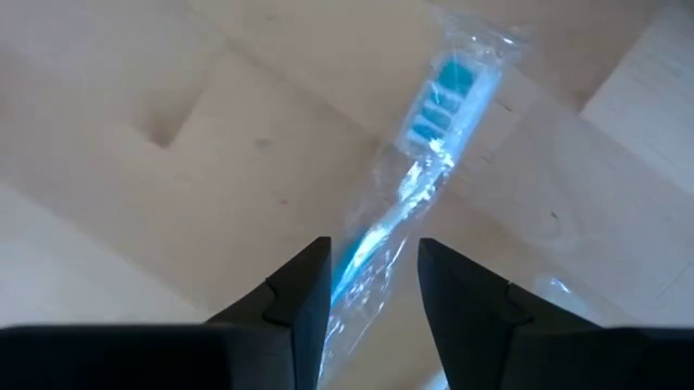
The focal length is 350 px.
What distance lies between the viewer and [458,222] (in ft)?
0.421

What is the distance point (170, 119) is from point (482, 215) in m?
0.119

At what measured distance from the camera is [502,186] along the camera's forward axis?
0.125 m

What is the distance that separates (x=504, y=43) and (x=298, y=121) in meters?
0.075

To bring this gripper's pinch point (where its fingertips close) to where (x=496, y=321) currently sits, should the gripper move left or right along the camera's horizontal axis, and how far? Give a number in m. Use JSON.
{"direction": "right", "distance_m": 0.017}

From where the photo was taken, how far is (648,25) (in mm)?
114

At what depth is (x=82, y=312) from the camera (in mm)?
144

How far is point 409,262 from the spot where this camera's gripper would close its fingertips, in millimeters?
27

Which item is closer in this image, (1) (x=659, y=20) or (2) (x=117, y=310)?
(1) (x=659, y=20)

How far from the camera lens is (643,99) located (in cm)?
11.8

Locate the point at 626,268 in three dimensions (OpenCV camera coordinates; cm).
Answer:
(10.3, 2.7, 12.7)

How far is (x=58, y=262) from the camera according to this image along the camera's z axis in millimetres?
141

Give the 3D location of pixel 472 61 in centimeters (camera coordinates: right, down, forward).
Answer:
(4.3, -4.5, 11.9)

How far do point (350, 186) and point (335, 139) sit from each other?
18 mm

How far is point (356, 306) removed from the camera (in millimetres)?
136

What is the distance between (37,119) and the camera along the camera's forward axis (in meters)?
0.132

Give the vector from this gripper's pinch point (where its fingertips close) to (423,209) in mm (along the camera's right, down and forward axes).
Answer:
(18, -13, 19)

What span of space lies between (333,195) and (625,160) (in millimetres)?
103

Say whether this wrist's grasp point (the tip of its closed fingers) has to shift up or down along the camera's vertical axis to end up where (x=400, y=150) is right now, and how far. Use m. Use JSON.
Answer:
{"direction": "up", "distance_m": 0.034}

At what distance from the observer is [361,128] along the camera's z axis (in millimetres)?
125

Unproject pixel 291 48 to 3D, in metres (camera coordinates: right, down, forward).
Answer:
(-0.019, -0.051, 0.122)

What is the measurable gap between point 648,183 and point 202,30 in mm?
166

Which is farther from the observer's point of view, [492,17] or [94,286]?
[94,286]

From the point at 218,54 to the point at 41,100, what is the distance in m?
0.071

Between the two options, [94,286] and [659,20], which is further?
[94,286]
